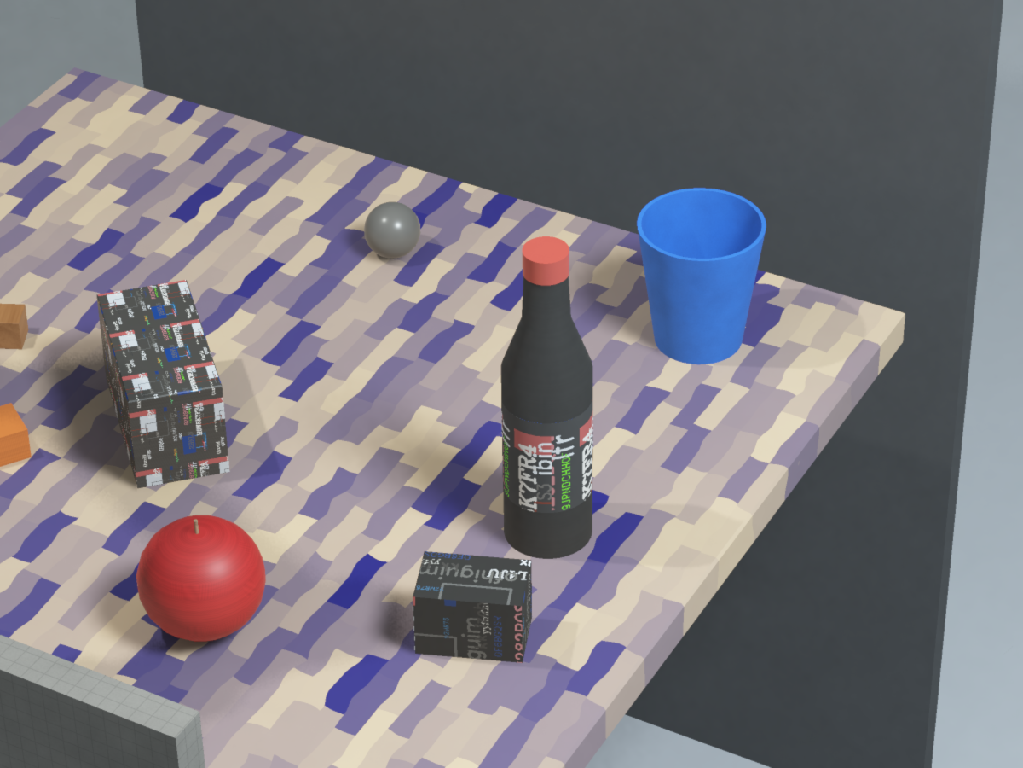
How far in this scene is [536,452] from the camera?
6.706 feet

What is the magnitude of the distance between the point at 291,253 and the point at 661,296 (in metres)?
0.314

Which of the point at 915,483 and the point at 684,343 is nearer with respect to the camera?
the point at 684,343

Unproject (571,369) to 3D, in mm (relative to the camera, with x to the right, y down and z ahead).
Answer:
(39, -10, 2015)

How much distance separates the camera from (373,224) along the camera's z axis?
7.726 ft

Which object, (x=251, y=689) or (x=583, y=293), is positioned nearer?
(x=251, y=689)

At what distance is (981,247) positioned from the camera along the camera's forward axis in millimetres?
3458

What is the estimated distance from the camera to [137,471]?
84.79 inches

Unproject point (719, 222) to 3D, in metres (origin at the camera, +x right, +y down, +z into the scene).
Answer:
(0.151, -0.117, 2.275)

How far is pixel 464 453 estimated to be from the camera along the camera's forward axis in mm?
2189

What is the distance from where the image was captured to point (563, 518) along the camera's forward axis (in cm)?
207.9

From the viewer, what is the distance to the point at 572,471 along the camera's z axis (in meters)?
2.059

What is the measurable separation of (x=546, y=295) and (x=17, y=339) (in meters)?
0.488

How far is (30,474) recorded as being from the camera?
2177mm

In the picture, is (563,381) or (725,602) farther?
(725,602)

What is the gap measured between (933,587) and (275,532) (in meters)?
0.701

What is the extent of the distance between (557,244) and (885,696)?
0.847 meters
